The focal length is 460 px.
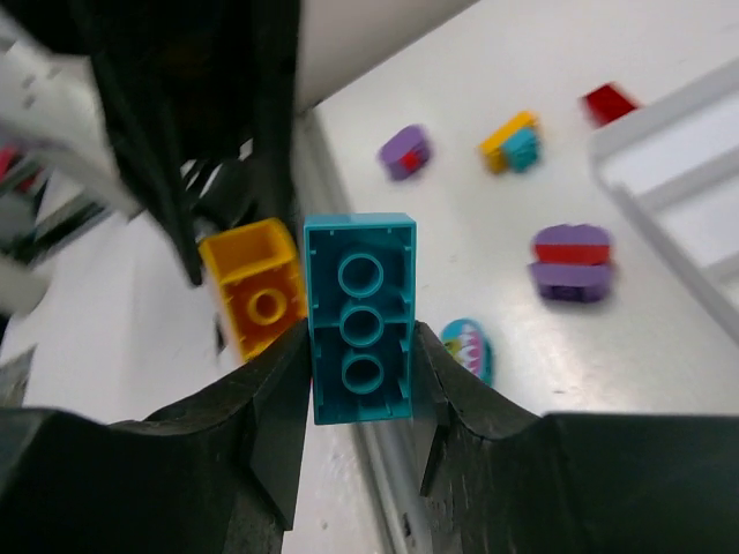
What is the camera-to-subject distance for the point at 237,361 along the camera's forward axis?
52.3cm

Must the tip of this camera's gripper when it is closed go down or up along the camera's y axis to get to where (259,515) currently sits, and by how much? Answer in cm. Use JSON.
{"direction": "down", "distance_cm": 2.5}

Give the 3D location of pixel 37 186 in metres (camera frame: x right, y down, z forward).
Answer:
(-0.936, -0.239, 1.224)

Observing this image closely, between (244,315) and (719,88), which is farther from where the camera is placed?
(719,88)

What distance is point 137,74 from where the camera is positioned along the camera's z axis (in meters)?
0.160

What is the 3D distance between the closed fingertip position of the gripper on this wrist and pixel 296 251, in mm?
61

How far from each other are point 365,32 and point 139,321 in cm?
55.8

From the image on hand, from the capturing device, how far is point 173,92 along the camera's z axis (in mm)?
196

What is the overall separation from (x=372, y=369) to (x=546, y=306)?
28.5cm

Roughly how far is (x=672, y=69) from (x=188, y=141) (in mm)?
474

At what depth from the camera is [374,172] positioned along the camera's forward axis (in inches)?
22.67

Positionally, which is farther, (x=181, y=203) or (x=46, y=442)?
(x=181, y=203)

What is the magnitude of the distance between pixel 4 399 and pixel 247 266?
74.2 centimetres

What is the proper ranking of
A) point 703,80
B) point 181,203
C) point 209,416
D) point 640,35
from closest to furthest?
point 209,416 < point 181,203 < point 703,80 < point 640,35

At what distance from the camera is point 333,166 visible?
2.058 feet

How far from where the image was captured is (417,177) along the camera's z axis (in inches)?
21.17

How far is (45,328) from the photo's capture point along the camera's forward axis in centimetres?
75.1

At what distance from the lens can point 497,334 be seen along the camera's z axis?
398 millimetres

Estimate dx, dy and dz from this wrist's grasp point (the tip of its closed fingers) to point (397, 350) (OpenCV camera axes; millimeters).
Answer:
(12, 5, -5)

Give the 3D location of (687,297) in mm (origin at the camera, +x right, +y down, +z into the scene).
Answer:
(236, 18, 344)

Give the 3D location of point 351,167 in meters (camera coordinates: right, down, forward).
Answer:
(-0.037, -0.140, 0.602)

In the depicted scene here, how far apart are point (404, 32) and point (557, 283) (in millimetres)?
550

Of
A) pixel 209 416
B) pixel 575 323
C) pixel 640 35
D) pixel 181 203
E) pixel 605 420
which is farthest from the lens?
pixel 640 35

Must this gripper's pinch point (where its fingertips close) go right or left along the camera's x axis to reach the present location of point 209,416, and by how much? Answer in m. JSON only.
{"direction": "left", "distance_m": 0.022}

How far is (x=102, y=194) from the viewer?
0.757 m

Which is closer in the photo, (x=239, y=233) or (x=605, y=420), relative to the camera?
(x=605, y=420)

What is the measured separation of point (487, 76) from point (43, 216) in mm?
992
